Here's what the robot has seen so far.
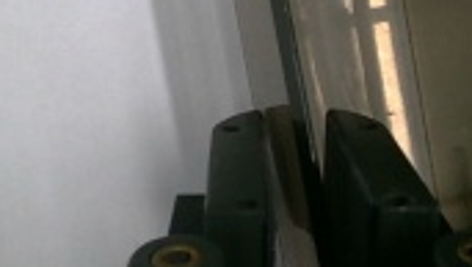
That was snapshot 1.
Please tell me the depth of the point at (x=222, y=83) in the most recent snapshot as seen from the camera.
0.116 m

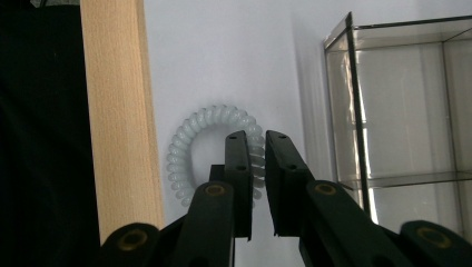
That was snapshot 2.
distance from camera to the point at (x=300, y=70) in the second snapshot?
0.132 m

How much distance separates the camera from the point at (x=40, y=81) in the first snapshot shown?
0.110 m

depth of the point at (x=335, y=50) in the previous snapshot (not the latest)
0.100 m

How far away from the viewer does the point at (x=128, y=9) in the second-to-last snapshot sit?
0.112 m

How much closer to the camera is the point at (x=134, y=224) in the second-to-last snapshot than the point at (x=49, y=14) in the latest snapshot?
0.122 m

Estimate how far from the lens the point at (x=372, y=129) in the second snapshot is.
0.133 m

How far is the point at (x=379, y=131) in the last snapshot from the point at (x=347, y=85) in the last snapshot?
0.031 m

